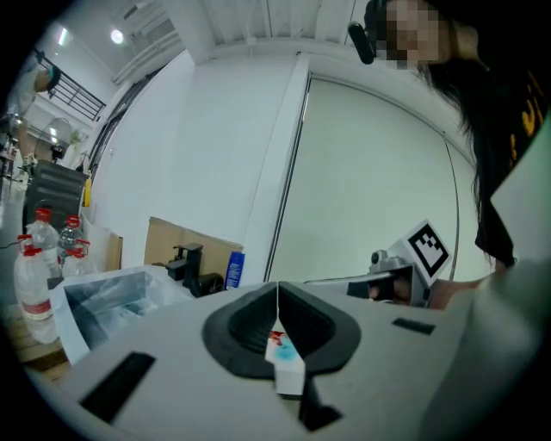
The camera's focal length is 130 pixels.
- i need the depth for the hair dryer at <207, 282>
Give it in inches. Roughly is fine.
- Somewhere near 15 inches.
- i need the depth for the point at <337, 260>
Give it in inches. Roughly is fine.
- Somewhere near 26 inches.
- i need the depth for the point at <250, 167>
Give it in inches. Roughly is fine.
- Somewhere near 22 inches.
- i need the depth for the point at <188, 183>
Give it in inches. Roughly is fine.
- Somewhere near 23 inches.
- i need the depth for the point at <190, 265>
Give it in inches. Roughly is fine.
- Somewhere near 16 inches.
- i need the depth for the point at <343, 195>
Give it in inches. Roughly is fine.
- Somewhere near 28 inches.
